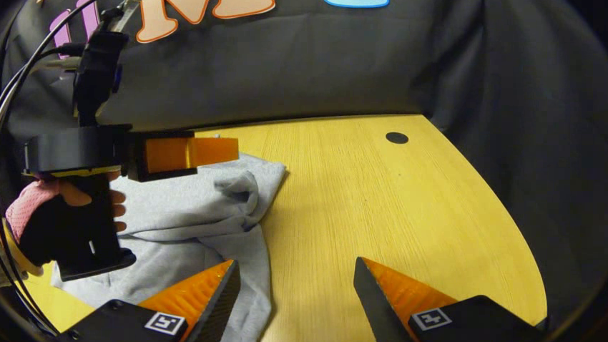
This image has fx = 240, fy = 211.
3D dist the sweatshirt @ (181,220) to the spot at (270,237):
131 mm.
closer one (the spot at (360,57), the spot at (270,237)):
The spot at (270,237).
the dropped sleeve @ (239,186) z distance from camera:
329 mm.
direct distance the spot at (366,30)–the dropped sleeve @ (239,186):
506 mm.
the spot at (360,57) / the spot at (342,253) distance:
498 mm.
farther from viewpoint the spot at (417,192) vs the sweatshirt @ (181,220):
The spot at (417,192).
